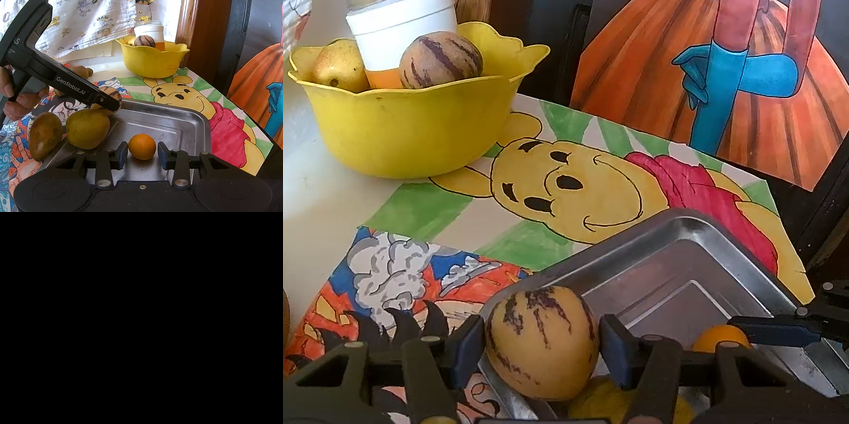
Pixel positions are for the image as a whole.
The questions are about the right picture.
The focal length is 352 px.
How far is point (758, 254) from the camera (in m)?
0.285
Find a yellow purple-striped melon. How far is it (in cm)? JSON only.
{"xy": [541, 343], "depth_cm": 13.2}
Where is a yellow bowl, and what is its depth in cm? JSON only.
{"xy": [406, 123], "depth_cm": 20.6}
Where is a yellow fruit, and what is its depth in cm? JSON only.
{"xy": [340, 64], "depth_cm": 21.8}
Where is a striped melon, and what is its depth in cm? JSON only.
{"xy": [439, 60], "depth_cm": 18.1}
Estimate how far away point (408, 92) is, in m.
0.182
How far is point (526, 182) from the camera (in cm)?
30.4
